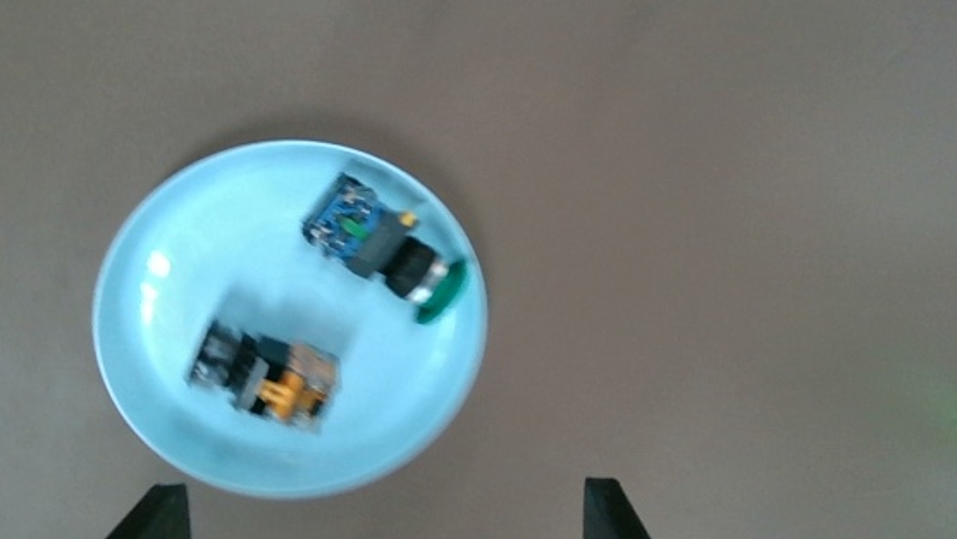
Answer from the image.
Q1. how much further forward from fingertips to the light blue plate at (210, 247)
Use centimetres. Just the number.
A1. 16

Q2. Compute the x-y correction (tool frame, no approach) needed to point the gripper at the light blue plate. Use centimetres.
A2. left by 10, then up by 5

